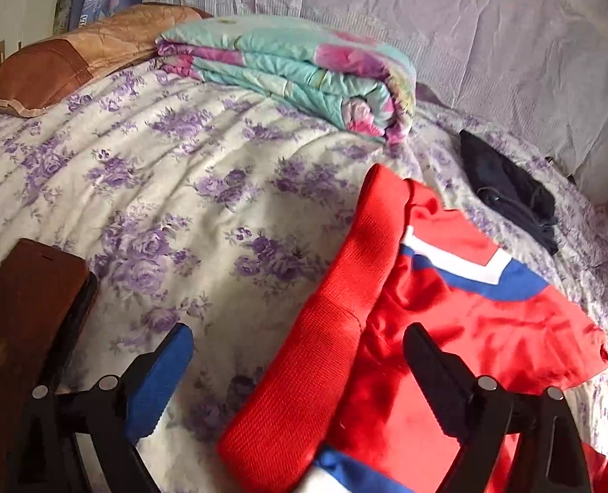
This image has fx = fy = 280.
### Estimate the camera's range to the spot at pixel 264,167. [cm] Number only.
23.6

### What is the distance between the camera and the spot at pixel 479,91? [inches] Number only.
21.4

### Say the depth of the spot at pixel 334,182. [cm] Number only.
24.8

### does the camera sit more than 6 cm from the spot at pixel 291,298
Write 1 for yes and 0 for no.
1

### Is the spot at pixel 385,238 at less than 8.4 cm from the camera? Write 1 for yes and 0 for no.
0

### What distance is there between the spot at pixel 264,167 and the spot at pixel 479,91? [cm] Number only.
69.5

